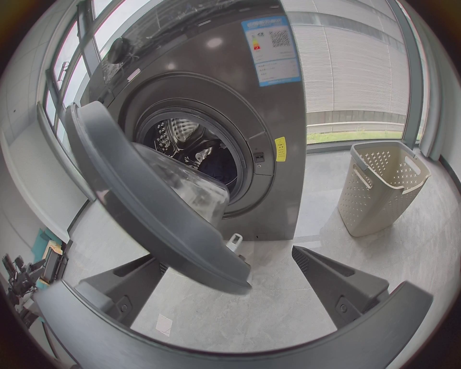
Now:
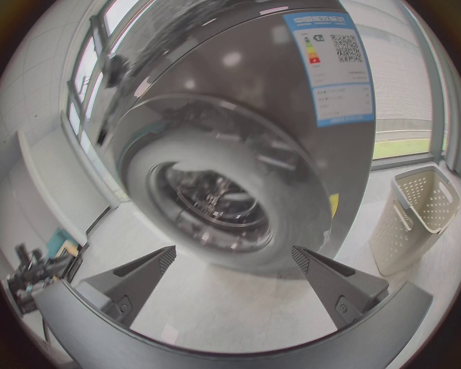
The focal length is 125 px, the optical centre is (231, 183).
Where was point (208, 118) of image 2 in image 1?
[186, 85]
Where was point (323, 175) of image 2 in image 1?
[268, 122]
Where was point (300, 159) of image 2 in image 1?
[250, 110]
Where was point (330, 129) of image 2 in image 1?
[267, 88]
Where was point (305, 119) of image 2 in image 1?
[250, 82]
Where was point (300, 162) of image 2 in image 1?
[250, 113]
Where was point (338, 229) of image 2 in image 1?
[293, 173]
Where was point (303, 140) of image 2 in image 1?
[250, 96]
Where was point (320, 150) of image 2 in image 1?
[263, 103]
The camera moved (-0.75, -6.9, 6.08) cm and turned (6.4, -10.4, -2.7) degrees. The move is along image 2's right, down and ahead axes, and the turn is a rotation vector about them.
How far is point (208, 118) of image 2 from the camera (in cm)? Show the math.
In image 1: (186, 85)
Lens distortion: too large to triangulate
Depth by eye ≈ 13.5 cm
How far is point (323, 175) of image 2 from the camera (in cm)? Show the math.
In image 1: (268, 122)
Lens distortion: too large to triangulate
Depth by eye ≈ 12.9 cm
